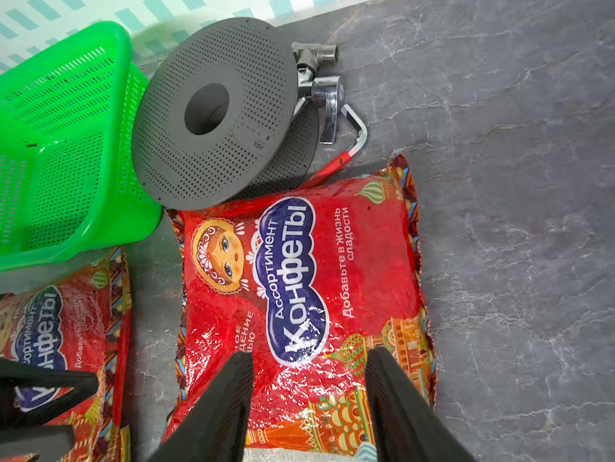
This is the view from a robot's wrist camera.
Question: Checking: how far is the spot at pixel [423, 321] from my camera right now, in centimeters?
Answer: Approx. 19.5 cm

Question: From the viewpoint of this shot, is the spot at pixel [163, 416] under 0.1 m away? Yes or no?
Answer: No

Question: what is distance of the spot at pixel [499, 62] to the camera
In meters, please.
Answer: Approx. 0.236 m

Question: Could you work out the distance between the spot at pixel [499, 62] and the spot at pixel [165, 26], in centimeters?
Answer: Approx. 46.3 cm

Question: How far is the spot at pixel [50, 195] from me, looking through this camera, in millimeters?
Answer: Approx. 439 mm

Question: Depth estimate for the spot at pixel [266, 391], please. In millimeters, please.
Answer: Approx. 201 mm

